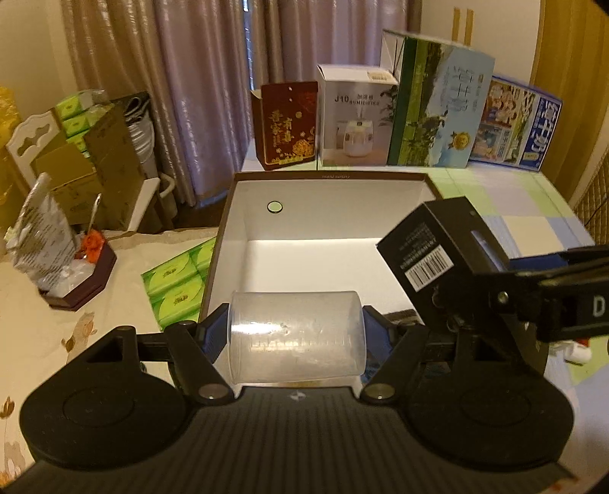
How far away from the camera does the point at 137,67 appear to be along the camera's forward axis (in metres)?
1.045

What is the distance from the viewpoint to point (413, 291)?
0.144m

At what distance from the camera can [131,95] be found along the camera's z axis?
1088 millimetres

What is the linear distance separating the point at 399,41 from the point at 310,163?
0.292 metres

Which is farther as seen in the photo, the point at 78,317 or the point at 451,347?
the point at 78,317

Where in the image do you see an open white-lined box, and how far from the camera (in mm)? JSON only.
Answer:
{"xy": [327, 228], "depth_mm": 385}

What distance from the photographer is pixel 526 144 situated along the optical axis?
0.500 meters

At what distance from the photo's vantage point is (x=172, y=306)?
1.726 feet

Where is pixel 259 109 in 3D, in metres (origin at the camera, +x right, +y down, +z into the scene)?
(-0.066, -0.227, 0.452)

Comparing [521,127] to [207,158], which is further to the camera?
[207,158]

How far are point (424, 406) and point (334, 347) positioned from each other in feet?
0.226

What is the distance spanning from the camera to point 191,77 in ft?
3.806

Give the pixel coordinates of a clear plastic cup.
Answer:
(296,336)

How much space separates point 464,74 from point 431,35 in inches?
32.53

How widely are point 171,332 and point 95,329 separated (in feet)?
2.325

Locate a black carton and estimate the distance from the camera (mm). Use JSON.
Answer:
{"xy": [438, 243], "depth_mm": 130}

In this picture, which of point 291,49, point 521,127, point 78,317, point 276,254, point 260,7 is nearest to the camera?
point 276,254

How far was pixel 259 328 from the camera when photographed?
0.124m

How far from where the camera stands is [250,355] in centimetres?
11.8

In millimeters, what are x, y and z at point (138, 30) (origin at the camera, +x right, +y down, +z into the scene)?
(-744, -984, 894)
